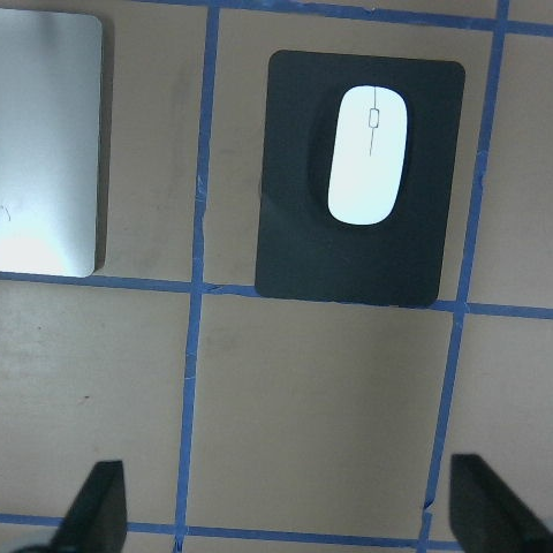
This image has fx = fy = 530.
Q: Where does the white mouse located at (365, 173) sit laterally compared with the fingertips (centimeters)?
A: Maybe 8.7 cm right.
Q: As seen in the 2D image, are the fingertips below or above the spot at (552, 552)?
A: The fingertips appear above the spot at (552, 552) in the 2D image.
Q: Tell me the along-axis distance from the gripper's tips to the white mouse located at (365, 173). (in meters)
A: It's 0.293 m.
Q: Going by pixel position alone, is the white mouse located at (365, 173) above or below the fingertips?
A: In the shot, the white mouse located at (365, 173) is above the fingertips.
